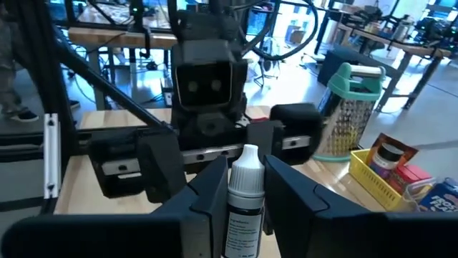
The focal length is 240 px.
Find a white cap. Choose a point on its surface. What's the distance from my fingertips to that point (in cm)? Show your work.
Where the fingertips would meet: at (250, 168), depth ≈ 10.9 cm
White cap: at (247, 173), depth ≈ 9.6 cm
Forward = object depth − fingertip depth = 9.6 − 10.9 = -1.3 cm
Right of the fingertips ≈ -0.3 cm
Down from the fingertips ≈ 0.0 cm
Distance = √(forward² + right² + down²) = √((-1.3)² + (-0.3)² + 0.0²) = 1.3 cm
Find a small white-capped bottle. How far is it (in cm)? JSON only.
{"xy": [245, 190], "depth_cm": 9.6}
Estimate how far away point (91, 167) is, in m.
0.481
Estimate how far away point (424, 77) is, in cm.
299.5
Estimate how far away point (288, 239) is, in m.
0.076
